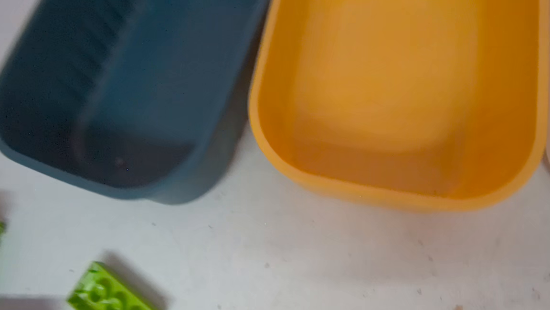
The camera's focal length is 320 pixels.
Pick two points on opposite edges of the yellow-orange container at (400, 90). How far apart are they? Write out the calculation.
True size ≈ 16.4 cm
Opposite edges: (258, 56), (547, 59)
Size in the image = √((547 − 258)² + (59 − 56)²) = 289 px
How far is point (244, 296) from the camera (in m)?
0.23
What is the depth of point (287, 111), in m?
0.25
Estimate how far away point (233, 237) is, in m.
0.24
